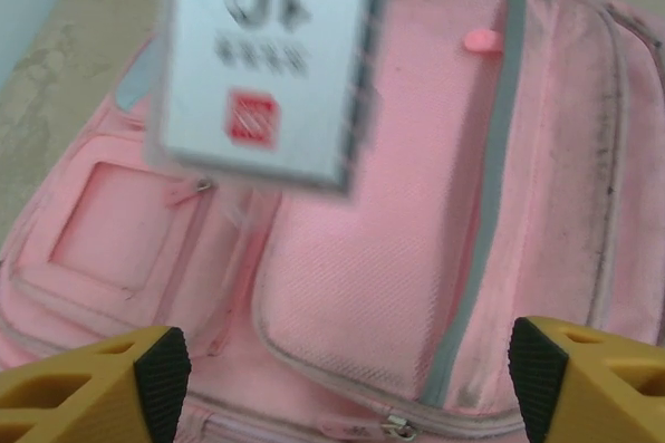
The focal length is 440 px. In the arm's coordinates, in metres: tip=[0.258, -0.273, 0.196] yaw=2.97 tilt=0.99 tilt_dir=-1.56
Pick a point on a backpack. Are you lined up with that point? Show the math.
Backpack: pixel (529, 183)
Where the gripper would land if lowered straight down: (420, 384)
Gap right in the picture: about 0.059 m
Gap up in the picture: about 0.083 m
Picture right, in the arm's axes = (cos(yaw), sin(yaw)) = (cos(2.97), sin(2.97)) = (-0.985, 0.171)
Picture up, in the arm's axes = (-sin(yaw), cos(yaw)) = (-0.171, -0.985)
Move = gap right * picture right + gap up * picture up = 0.059 * (-0.985, 0.171) + 0.083 * (-0.171, -0.985) = (-0.072, -0.072) m
Target = tip + move = (0.258, -0.273) + (-0.072, -0.072) = (0.186, -0.345) m
Distance to move = sqrt((-0.072)^2 + (-0.072)^2) = 0.102 m
Lined up (within 0.02 m)? 0.102 >= 0.02, so no
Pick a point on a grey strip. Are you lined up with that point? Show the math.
Grey strip: pixel (514, 20)
Where the gripper would land if lowered straight down: (420, 384)
Gap right in the picture: about 0.067 m
Gap up in the picture: about 0.170 m
Picture right, in the arm's axes = (cos(yaw), sin(yaw)) = (cos(2.97), sin(2.97)) = (-0.985, 0.171)
Picture up, in the arm's axes = (-sin(yaw), cos(yaw)) = (-0.171, -0.985)
Move = gap right * picture right + gap up * picture up = 0.067 * (-0.985, 0.171) + 0.170 * (-0.171, -0.985) = (-0.095, -0.156) m
Target = tip + move = (0.258, -0.273) + (-0.095, -0.156) = (0.163, -0.429) m
Distance to move = sqrt((-0.095)^2 + (-0.156)^2) = 0.183 m
Lined up (within 0.02 m)? 0.183 >= 0.02, so no
